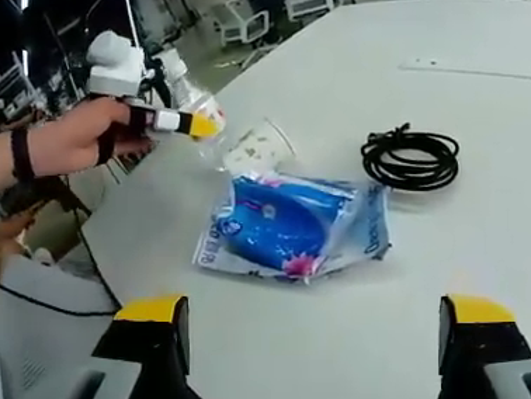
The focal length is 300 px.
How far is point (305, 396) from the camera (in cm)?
17.7
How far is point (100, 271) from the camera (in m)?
0.357
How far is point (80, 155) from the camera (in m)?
0.258
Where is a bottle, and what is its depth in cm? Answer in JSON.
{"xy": [190, 97], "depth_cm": 37.6}
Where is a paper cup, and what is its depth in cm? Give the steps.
Pixel: (261, 148)
Opposite edges: (231, 172), (284, 133)
Size in the image = sqrt((284 - 231)^2 + (172 - 133)^2) = 66 px
True size: about 8.1 cm
Depth = focal length * true size / size in the image = 300 * 8.1 / 66 = 36.8 cm
